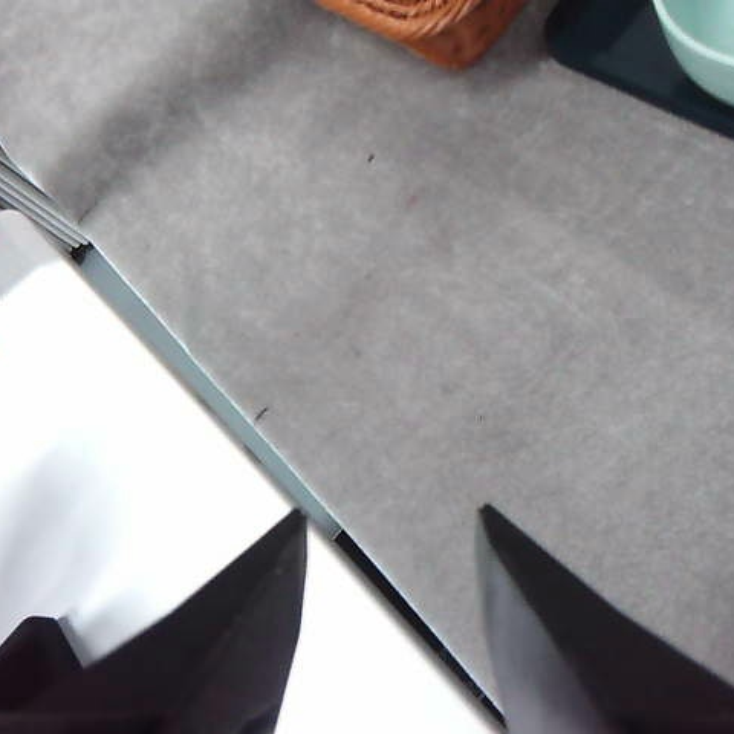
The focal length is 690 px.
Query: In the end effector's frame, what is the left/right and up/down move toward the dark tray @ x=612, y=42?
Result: 11.4 cm right, 9.8 cm up.
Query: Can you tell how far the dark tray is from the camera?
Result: 35.5 cm.
